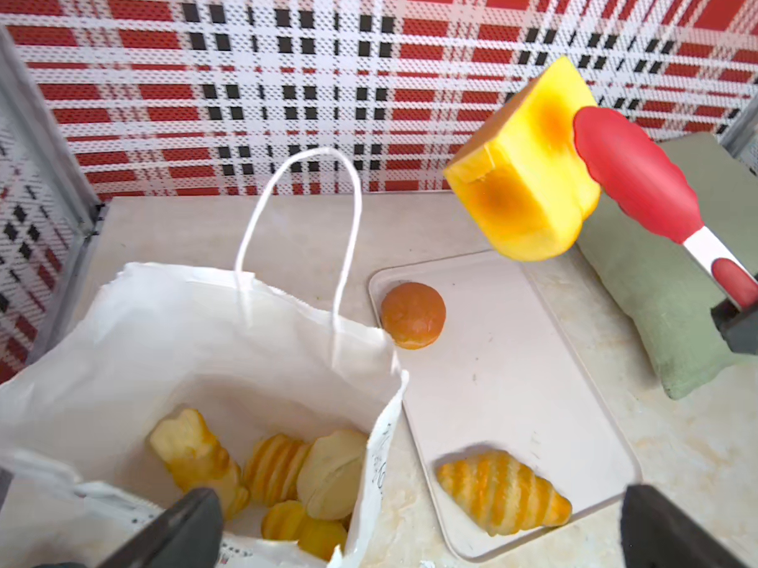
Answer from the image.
Question: Which direction, left or right, aligns the end effector with the white paper bag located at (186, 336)? Use a full sentence.
Answer: The white paper bag lies to the gripper's left.

Question: How far am I from the striped croissant located at (513, 501), measured at the fingertips? Roughly is fine. Use a full sentence.
Answer: The gap from the gripper tips to the striped croissant located at (513, 501) is around 16 inches.

Question: would 13 inches of forward travel leave the gripper short of the white paper bag
Answer: No

